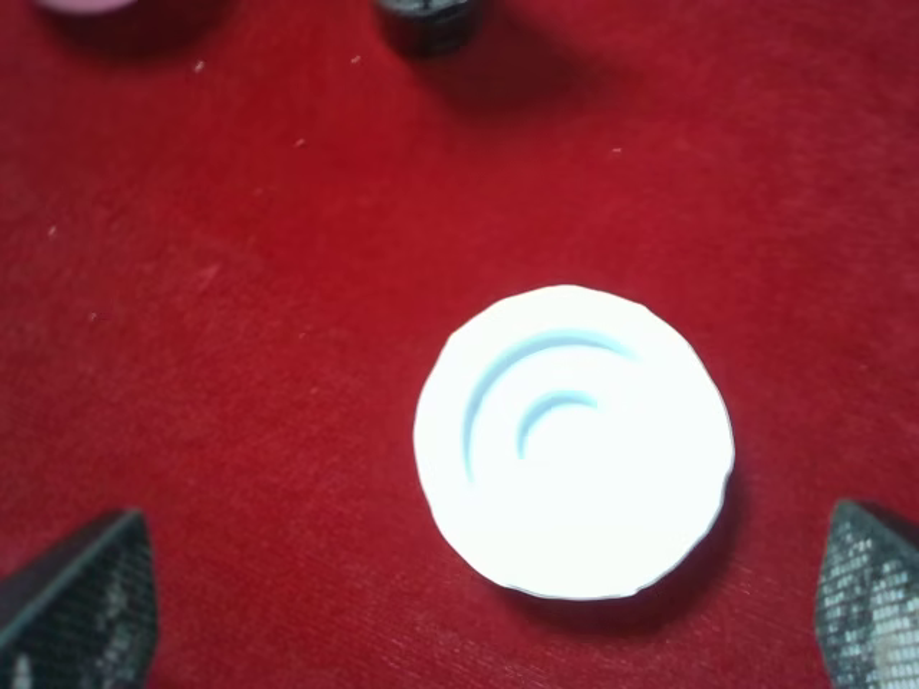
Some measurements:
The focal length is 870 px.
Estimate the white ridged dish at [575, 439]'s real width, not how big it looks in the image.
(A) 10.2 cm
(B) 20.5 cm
A
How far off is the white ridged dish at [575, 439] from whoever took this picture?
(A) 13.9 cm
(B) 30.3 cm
B
